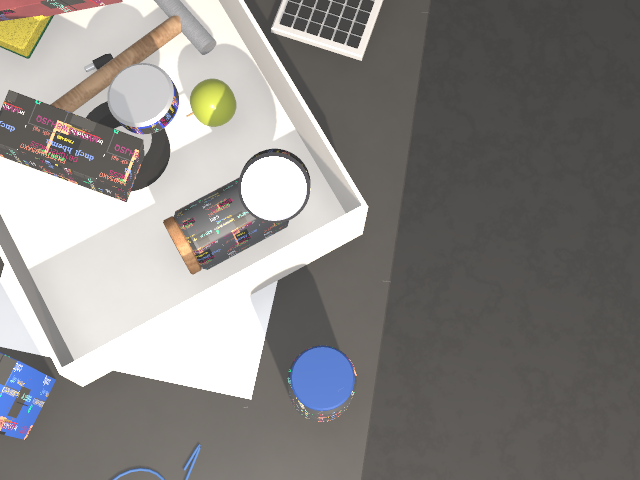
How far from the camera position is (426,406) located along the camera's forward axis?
210.0 centimetres

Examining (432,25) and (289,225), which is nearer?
(289,225)

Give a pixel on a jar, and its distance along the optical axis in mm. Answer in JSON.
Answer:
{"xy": [216, 228], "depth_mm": 1189}

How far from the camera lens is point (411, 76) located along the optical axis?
1.336 meters

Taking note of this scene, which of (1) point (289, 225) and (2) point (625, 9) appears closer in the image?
(1) point (289, 225)

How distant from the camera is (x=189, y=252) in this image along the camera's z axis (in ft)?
3.900

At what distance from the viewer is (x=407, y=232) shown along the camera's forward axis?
2.199 m

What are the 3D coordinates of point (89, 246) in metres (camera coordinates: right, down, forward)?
(-0.295, 0.008, 1.264)

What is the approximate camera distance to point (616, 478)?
2066 millimetres

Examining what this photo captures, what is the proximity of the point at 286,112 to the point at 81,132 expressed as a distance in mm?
289

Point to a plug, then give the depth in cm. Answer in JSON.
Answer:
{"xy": [98, 62], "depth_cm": 131.7}

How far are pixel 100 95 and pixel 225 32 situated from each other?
0.620ft

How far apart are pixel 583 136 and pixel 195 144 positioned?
1236 millimetres

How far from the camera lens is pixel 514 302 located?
216.1cm

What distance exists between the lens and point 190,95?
50.35 inches

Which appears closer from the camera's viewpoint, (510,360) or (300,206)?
(300,206)

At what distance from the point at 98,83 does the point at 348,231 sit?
1.271 ft

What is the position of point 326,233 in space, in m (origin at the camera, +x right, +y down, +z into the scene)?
(0.008, -0.008, 1.171)

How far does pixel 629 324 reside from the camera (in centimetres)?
215.2
